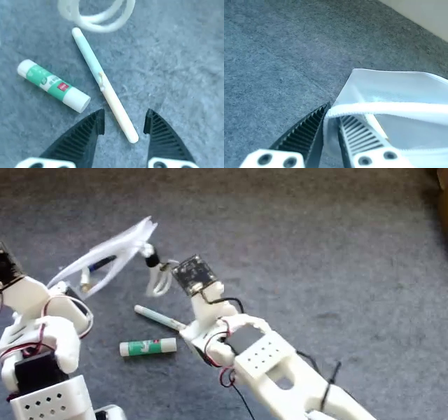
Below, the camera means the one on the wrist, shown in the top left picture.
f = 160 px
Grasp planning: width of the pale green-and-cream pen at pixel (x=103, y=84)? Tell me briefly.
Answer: Maybe 0.5 in.
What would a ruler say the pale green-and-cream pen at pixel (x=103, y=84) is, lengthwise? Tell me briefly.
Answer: close to 5.7 in
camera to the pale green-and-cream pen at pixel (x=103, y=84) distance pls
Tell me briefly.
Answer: It's 6.7 in away.
